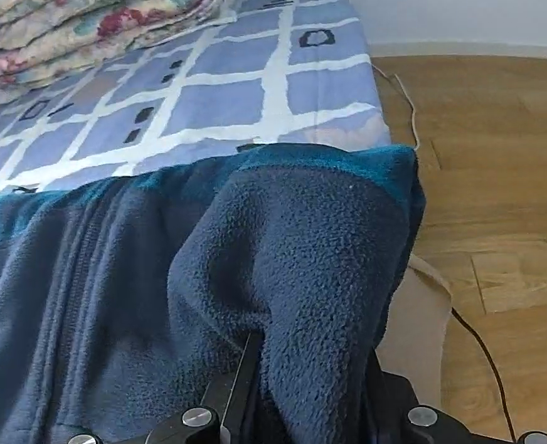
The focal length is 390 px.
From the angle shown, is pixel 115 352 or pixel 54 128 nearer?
pixel 115 352

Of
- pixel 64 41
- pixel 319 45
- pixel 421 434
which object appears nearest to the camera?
pixel 421 434

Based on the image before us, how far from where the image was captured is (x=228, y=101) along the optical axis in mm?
434

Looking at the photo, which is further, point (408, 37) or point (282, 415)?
point (408, 37)

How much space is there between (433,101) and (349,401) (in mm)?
963

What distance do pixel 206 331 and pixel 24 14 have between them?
875 mm

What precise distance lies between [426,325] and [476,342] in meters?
0.332

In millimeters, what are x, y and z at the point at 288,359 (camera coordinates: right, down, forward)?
(3, 32, 86)

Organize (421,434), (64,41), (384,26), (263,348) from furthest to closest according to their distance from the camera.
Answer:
1. (384,26)
2. (64,41)
3. (263,348)
4. (421,434)

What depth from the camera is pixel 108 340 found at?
0.137m

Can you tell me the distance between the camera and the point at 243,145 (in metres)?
0.352

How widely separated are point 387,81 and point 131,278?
100.6 centimetres

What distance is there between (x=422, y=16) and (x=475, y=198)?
75.7 cm

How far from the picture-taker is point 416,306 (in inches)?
8.06

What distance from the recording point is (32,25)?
0.642 metres

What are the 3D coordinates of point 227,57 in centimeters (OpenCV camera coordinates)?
(-7.3, -25.0, 54.5)

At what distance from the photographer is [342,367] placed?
81 mm

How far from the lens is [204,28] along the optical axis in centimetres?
69.9

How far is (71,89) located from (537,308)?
900 millimetres

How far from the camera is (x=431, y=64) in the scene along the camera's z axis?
1.033 meters

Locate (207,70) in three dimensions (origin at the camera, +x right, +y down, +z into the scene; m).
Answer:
(-0.098, -0.219, 0.523)

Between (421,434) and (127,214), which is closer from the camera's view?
(421,434)

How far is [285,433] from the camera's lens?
77 mm
